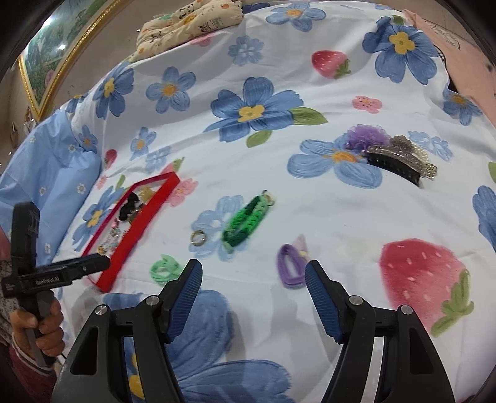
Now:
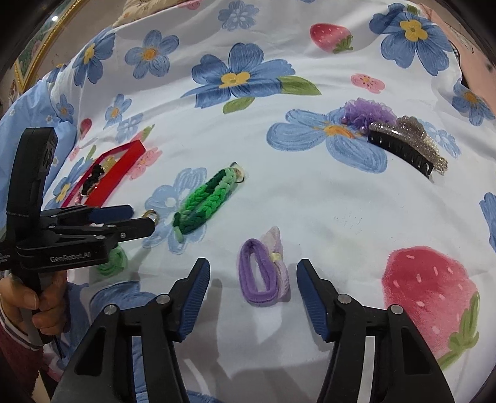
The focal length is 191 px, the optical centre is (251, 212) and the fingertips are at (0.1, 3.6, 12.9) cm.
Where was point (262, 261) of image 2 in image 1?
[295, 257]
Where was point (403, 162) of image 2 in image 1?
[395, 175]
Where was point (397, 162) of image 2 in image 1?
[390, 177]
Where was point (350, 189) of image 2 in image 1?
[353, 203]
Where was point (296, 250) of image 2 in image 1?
[317, 249]
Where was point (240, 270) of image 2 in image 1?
[278, 267]
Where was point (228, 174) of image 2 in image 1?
[261, 200]
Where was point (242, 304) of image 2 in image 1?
[282, 290]
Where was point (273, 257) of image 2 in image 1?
[301, 254]
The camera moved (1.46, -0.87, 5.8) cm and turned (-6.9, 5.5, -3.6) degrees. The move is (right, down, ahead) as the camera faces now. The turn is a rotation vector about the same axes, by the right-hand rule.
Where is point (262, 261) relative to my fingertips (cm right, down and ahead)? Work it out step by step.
Same point in image 1: (295, 257)
Lens distortion: small
Without the rotation = (295, 257) rotated by (6.9, -5.5, 3.6) degrees = (273, 235)
Parallax in y = 235 - 261 = -26 px
Pixels from centre = 235 - 212 = 23 px
Depth = (focal length * move down - pixels from centre * move ahead) / parallax = (191 * (-0.87) - 23 * 5.8) / (-26) = (-166.17 - 133.4) / (-26) = -299.57 / (-26) = 11.5 cm
Right of the camera = (x - centre x) * depth / focal length = (262 - 251) * 11.5 / 191 = 0.7 cm
Down from the camera = (y - centre y) * depth / focal length = (261 - 212) * 11.5 / 191 = 3.0 cm
From the fingertips = (right, down, depth) - fingertips = (0.7, 3.0, 11.5) - (0.1, 3.6, 12.9) = (0.6, -0.6, -1.4) cm
If I closed now, would that point be between the fingertips? yes
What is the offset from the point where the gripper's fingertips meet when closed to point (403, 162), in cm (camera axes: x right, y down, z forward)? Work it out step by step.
Same point in image 1: (395, 175)
Lens distortion: large, but it has little effect on this depth
Without the rotation = (395, 175) rotated by (6.9, -5.5, 3.6) degrees = (374, 162)
Parallax in x = 374 - 403 = -29 px
Pixels from centre = 374 - 251 = 123 px
Depth = (focal length * move right - pixels from centre * move ahead) / parallax = (191 * 1.46 - 123 * 5.8) / (-29) = (278.86 - 713.4) / (-29) = -434.54 / (-29) = 15.0 cm
Right of the camera ~ 16.1 cm
Down from the camera ~ -5.4 cm
From the fingertips = (right, down, depth) - fingertips = (16.1, -5.4, 15.0) - (0.1, 3.6, 12.9) = (16.0, -9.0, 2.1) cm
If I closed now, would that point be between the fingertips? no
